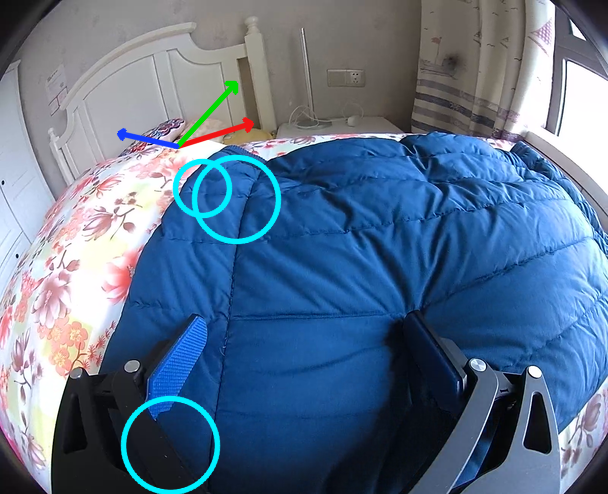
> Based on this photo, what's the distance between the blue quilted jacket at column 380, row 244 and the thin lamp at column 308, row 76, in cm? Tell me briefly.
It comes to 102.7 centimeters.
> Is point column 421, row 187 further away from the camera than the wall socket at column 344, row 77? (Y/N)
N
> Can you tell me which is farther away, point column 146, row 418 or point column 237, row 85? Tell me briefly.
My answer is point column 237, row 85.
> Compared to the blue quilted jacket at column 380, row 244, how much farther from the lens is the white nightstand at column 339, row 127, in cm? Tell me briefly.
I'd say 73.0 centimeters.
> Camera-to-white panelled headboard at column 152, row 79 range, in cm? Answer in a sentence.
The camera is 70.6 centimeters from the white panelled headboard at column 152, row 79.
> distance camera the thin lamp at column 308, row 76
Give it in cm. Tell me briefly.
That's 81.7 centimeters.
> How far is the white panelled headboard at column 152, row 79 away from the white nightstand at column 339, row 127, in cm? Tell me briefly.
Approximately 92.1 centimeters.
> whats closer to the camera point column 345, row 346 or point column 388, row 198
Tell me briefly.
Should be point column 345, row 346.
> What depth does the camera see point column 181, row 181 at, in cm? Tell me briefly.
Close to 32.1 centimeters.
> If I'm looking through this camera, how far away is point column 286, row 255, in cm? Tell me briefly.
12.9 centimeters.
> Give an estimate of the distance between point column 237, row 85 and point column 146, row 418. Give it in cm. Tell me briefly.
About 113.0 centimeters apart.
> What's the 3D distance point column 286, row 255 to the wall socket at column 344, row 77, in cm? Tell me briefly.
Looks like 107.4 centimeters.
